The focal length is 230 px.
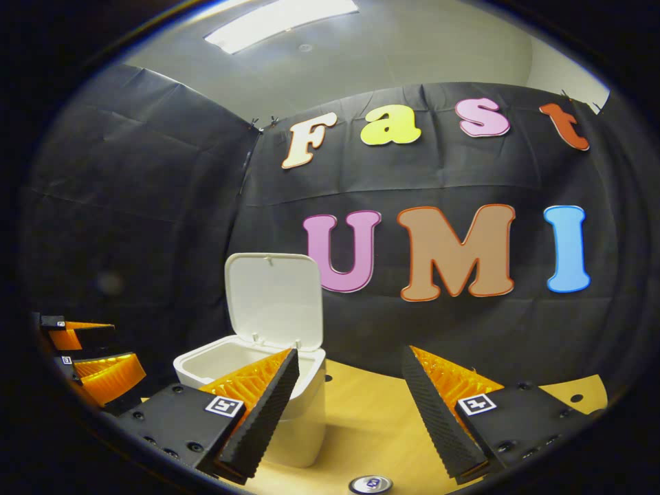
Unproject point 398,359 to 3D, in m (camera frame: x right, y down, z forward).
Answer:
(0.219, 0.405, 0.620)

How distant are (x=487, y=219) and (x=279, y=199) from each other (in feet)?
2.689

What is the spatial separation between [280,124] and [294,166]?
0.402 metres

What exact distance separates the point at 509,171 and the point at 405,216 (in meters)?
0.380

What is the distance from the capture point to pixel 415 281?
62.7 cm

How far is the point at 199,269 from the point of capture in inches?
36.32

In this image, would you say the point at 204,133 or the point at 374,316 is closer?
the point at 374,316

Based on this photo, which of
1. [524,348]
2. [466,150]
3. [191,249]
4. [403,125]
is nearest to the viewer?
[524,348]

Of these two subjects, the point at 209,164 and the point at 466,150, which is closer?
the point at 466,150

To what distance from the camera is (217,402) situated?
0.209 ft

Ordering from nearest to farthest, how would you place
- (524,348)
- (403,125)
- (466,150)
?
1. (524,348)
2. (466,150)
3. (403,125)

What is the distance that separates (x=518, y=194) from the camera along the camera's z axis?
1.532 feet

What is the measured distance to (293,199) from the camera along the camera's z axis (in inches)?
36.82

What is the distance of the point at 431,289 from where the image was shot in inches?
23.53

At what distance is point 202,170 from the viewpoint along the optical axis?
92.9 cm

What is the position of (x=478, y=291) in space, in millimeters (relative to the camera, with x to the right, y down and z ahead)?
(409, 129, 518)

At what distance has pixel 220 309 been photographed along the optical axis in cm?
96.8

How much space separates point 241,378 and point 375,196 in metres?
0.718

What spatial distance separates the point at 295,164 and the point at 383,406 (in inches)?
42.75

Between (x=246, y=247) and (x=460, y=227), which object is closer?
(x=460, y=227)

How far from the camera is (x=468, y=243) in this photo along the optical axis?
0.550m

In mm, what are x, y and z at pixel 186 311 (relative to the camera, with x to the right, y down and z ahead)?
(-662, 307, 844)

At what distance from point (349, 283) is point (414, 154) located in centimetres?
54.5
